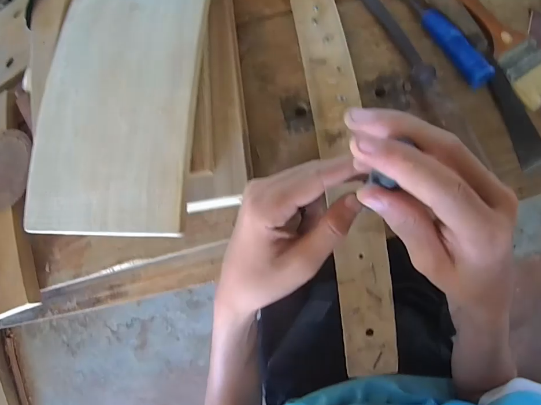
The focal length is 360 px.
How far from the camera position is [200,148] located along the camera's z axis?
257mm

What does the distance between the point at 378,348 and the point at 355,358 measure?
1.9 centimetres

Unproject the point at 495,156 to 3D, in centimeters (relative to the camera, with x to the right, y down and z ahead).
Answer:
(20.0, -4.6, 27.1)

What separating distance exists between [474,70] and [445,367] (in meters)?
0.286

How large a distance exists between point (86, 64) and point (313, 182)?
0.758 feet

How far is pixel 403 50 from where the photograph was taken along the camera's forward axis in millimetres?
288

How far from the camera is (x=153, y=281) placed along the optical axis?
1.049 feet

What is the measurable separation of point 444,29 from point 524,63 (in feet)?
0.300

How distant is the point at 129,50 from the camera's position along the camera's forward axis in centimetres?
26.6

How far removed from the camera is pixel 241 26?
0.324 metres

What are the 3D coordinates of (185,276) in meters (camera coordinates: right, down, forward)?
(-0.077, 0.067, 0.315)

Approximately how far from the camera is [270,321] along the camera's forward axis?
0.448 m

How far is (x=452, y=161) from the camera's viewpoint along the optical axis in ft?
0.432

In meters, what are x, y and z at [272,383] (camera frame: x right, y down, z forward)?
(0.003, 0.201, 0.361)

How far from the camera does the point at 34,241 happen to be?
1.063 feet

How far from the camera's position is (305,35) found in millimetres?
298

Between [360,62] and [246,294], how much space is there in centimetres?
22.9

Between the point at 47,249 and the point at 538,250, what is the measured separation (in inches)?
49.70
